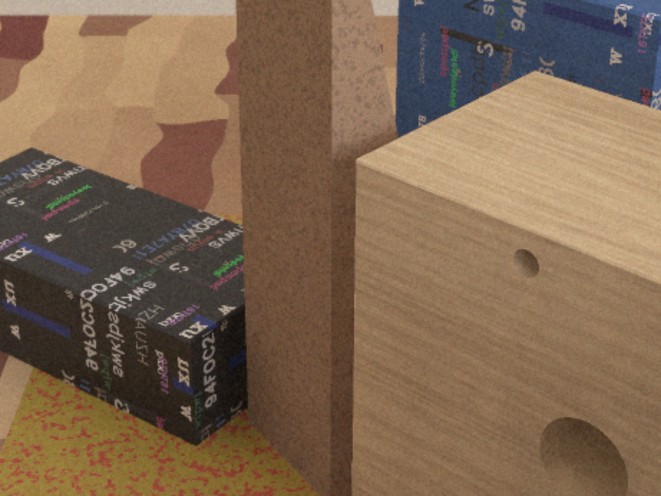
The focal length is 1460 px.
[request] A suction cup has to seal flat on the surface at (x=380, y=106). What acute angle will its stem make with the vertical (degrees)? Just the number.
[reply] 90
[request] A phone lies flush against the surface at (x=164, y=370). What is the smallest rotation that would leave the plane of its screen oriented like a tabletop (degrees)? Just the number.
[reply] 90
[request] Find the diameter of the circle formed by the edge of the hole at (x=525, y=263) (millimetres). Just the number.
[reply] 7
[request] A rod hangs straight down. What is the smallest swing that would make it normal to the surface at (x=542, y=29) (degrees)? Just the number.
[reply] 90
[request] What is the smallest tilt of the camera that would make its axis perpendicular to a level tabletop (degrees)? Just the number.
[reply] 60
